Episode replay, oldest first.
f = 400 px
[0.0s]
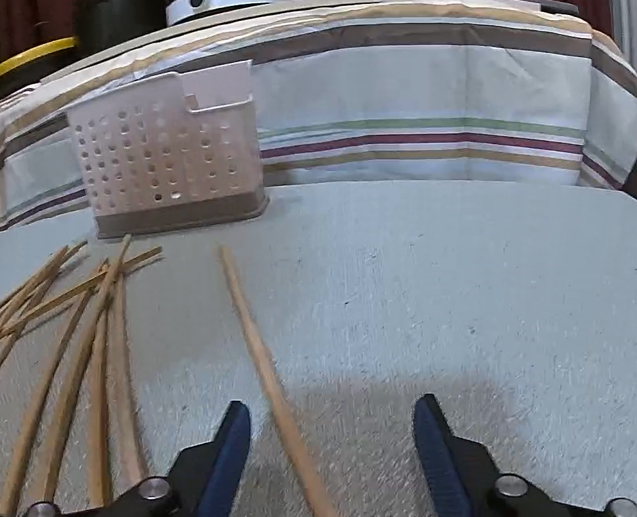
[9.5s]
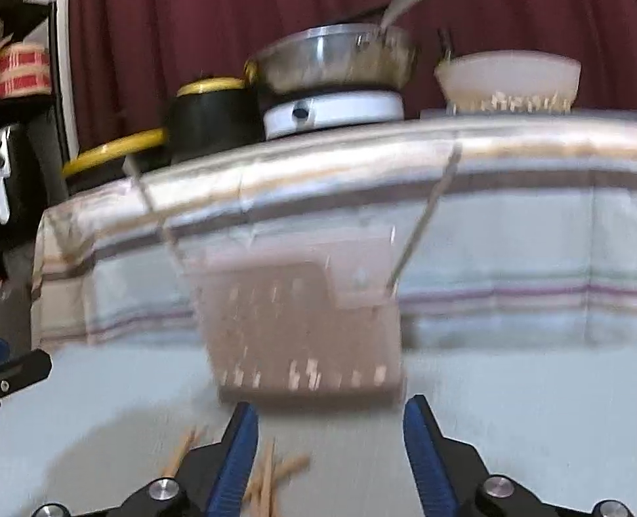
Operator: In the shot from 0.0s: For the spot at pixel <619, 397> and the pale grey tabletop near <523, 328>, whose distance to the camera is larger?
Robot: pale grey tabletop near <523, 328>
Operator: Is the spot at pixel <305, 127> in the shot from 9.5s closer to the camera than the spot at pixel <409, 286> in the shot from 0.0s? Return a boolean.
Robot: False
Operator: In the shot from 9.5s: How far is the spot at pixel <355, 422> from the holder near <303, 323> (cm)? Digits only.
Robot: 9.6
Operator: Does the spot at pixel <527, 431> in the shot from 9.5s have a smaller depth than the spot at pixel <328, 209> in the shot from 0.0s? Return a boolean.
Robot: True
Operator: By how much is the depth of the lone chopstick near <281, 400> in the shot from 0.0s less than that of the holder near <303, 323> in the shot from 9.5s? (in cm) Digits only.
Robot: 16.8
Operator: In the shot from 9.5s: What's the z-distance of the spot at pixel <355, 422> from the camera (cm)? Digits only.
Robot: 31.6
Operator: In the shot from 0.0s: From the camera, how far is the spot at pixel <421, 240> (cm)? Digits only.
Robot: 27.6
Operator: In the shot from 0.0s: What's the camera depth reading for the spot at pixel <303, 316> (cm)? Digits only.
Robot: 20.6
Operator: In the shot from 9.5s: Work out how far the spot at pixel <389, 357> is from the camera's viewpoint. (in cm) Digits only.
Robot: 32.0
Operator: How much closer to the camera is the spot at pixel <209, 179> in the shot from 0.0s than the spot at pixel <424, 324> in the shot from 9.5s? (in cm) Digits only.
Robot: 15.0
